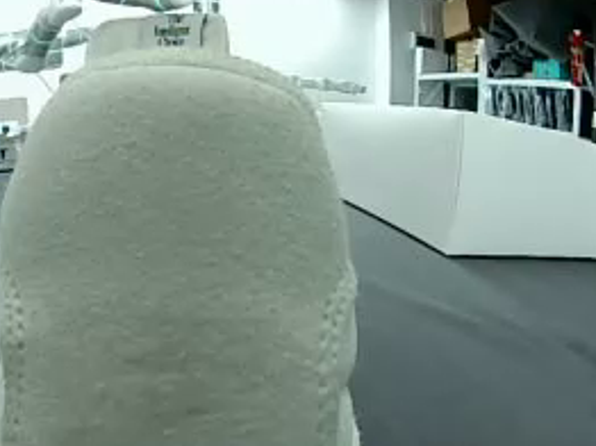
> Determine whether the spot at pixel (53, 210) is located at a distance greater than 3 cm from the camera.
Yep
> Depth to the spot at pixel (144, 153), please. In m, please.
Its depth is about 0.067 m.
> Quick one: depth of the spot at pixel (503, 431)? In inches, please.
It's 7.5 in away.
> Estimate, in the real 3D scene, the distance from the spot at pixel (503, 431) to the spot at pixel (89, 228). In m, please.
Around 0.199 m.
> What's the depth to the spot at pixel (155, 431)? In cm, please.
Its depth is about 6.1 cm.
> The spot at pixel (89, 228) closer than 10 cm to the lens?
Yep
